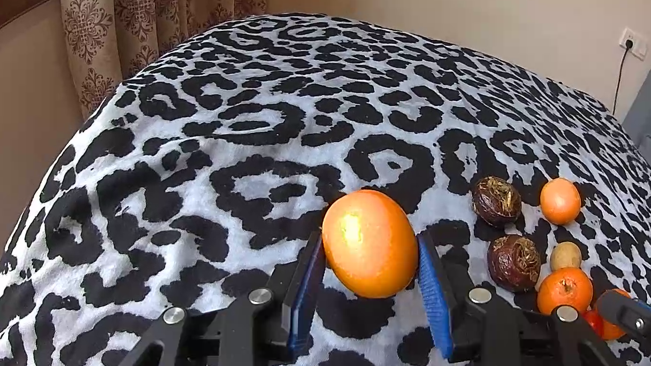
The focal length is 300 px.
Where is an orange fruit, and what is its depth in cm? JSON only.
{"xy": [368, 240], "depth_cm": 10.1}
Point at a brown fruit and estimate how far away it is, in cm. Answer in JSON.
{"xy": [513, 257], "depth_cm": 16.4}
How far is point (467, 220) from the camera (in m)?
0.204
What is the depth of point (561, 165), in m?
0.272
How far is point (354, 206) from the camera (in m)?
0.109
